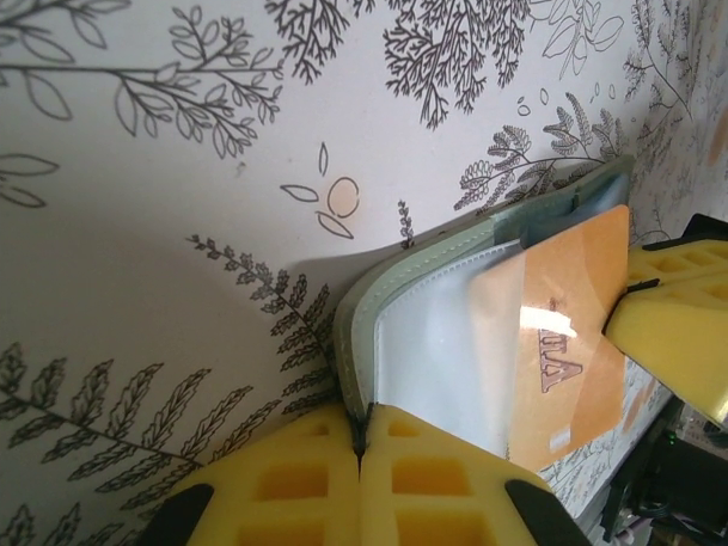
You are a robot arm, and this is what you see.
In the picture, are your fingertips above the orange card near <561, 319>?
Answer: No.
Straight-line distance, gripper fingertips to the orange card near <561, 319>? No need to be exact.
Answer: Around 7cm.
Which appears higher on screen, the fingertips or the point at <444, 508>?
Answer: The fingertips.
